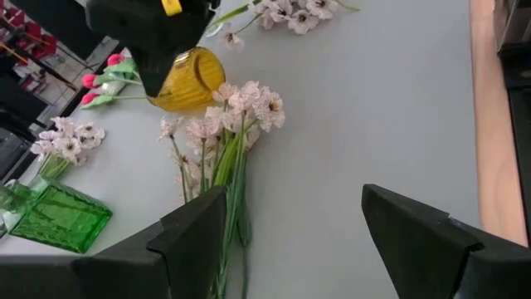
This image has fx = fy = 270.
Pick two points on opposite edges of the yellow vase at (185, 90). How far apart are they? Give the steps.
Real size ≈ 8.5 cm
Edges: (171, 111), (212, 54)
Apparent size = √((212 − 171)² + (111 − 54)²) = 70 px
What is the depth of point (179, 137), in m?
0.313
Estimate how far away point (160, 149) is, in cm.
32.5
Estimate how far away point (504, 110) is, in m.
0.157
